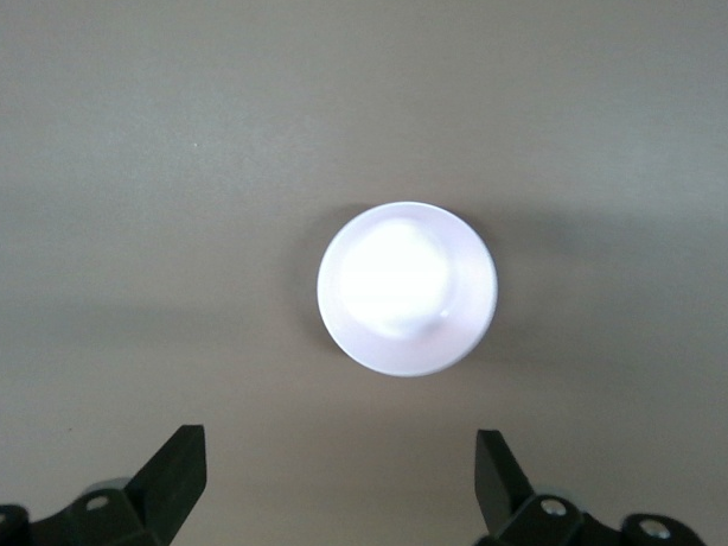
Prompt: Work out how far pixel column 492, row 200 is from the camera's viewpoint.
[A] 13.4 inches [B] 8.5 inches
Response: A

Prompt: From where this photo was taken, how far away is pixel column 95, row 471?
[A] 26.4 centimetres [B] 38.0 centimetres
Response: B

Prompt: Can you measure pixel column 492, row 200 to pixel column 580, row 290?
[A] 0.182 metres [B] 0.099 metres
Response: B

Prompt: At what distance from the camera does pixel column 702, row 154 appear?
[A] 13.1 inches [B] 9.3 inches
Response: A

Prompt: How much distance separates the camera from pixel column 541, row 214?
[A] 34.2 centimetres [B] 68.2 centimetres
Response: A

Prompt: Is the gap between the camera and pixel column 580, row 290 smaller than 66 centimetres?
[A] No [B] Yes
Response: B

